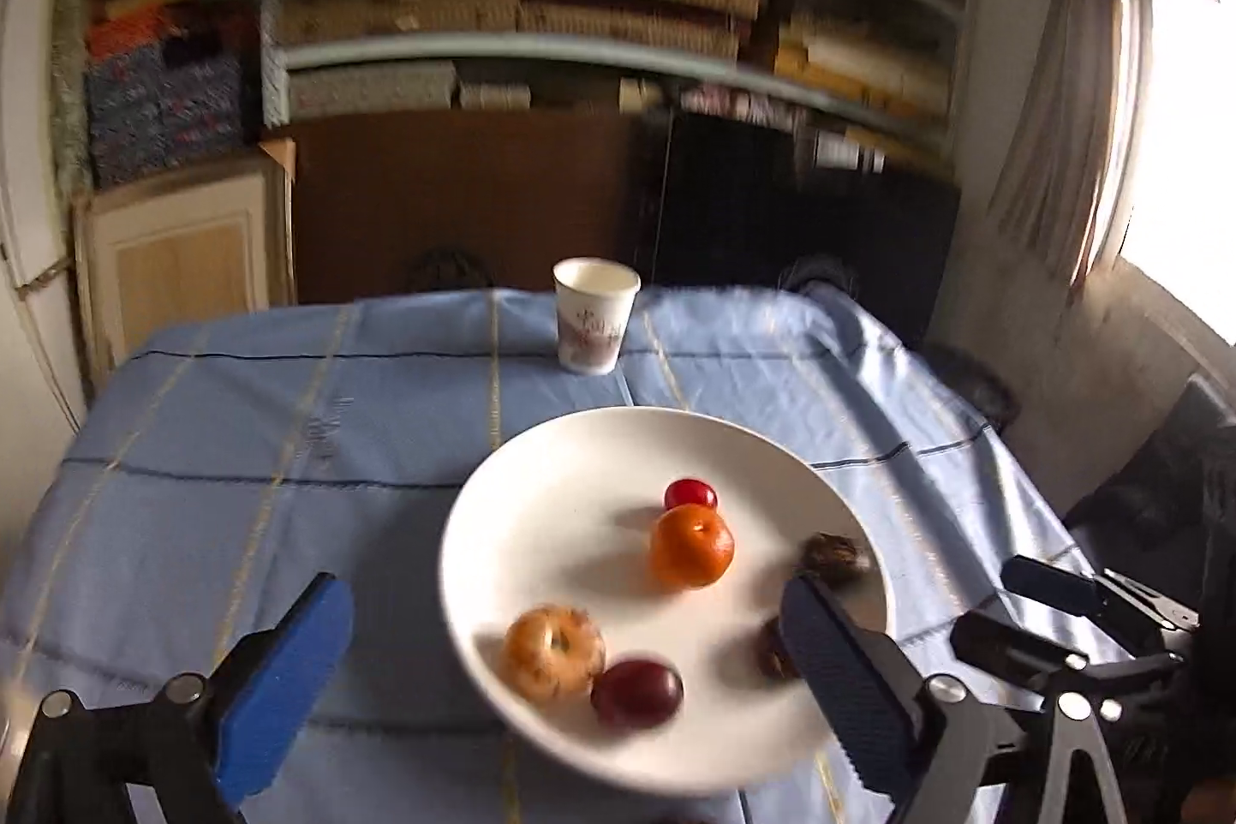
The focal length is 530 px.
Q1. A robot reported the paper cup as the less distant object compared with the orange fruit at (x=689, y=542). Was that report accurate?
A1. no

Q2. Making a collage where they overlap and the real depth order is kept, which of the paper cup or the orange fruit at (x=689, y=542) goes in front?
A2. the orange fruit

